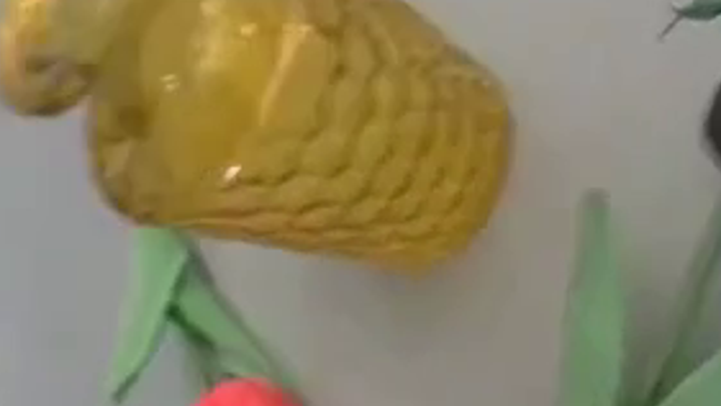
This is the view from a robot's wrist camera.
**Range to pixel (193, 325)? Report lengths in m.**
0.272 meters or so.

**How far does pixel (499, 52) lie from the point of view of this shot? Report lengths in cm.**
Roughly 22.0 centimeters.

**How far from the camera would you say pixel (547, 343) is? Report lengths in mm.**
184 millimeters or so.

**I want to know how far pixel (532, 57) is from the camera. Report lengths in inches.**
Close to 8.3 inches.

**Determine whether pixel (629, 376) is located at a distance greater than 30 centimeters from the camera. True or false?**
false

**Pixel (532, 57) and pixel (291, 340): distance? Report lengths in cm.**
It's about 10.7 centimeters.

